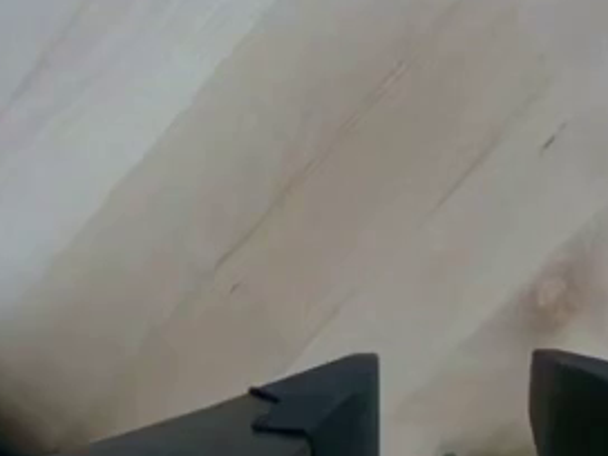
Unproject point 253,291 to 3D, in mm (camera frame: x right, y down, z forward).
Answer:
(-19, 25, 286)

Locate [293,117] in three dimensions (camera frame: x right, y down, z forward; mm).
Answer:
(-3, -40, 269)

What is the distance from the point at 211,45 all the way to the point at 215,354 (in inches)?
4.65

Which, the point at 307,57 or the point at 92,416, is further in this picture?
the point at 92,416

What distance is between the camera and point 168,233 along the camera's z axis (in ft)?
0.92

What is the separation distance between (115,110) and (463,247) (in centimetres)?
13.9

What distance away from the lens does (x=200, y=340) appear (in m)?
0.29

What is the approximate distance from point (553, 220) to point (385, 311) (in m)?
0.07

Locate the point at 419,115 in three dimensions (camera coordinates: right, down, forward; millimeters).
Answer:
(43, -42, 268)

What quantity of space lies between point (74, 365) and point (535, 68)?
0.21m

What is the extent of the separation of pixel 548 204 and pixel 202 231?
13.4 cm

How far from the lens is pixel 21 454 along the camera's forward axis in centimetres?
30.3

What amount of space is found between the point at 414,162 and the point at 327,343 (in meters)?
0.08

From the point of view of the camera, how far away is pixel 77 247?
0.924 feet

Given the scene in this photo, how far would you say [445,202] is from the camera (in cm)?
27.6

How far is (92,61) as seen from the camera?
26.5 cm

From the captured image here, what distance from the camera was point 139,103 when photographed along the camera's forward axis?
0.880 ft

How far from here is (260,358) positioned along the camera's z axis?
0.960 feet

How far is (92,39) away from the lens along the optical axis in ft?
0.86
